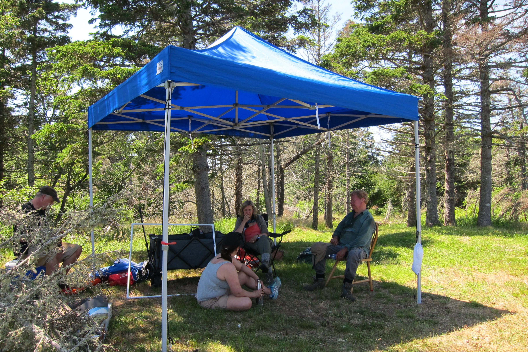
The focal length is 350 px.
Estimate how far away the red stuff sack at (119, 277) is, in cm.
414.1
